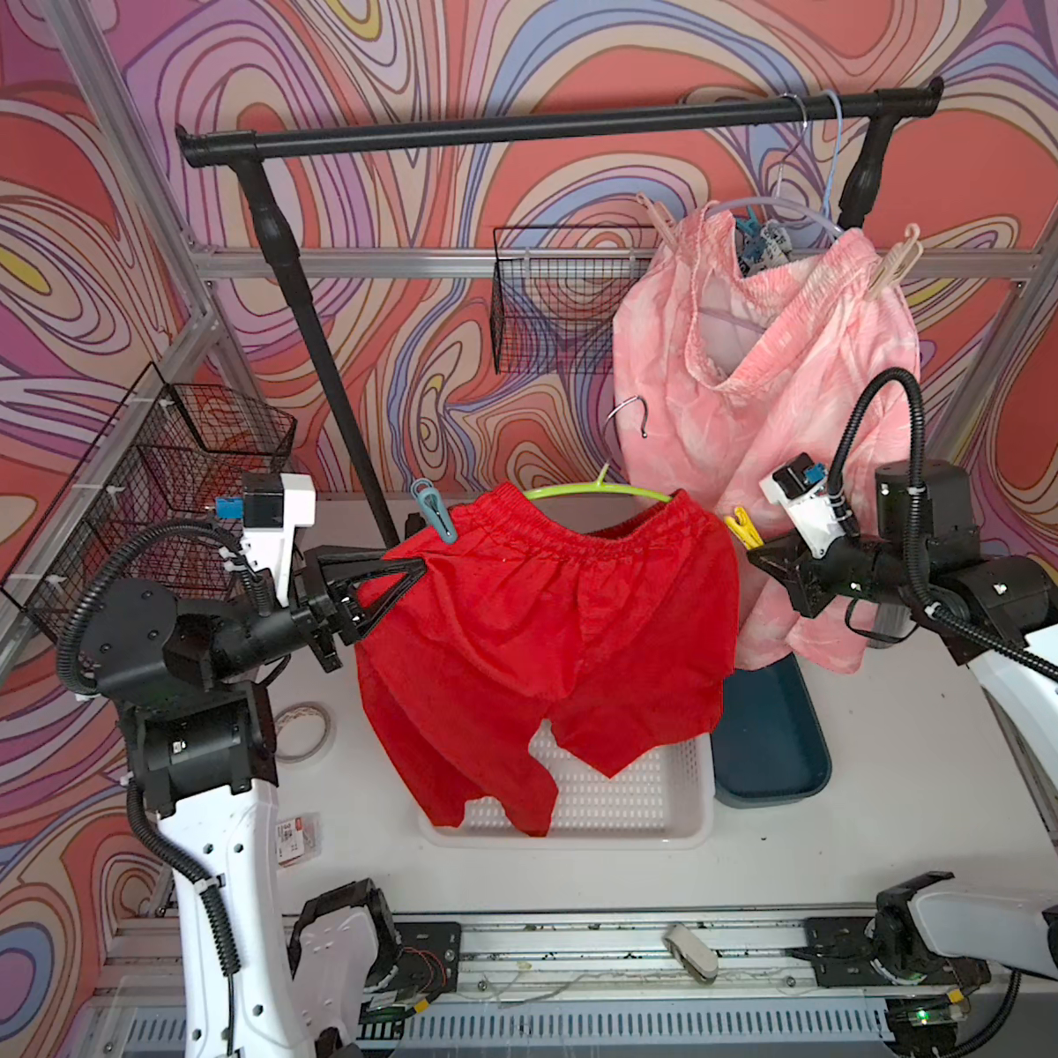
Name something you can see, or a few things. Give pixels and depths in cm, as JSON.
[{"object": "white printed graphic shorts", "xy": [769, 247], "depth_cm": 75.7}, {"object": "black clothes rack", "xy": [878, 108], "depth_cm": 58.4}, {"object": "lavender wire hanger", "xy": [806, 101], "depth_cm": 57.1}]
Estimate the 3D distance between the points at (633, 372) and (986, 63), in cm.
54.0
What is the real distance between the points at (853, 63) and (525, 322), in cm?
52.6
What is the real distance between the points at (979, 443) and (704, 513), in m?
0.720
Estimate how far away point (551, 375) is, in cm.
107.8
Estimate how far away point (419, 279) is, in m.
0.948
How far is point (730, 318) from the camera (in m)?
0.733
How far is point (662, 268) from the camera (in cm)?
77.1
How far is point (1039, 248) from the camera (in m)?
0.905
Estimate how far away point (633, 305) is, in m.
0.790
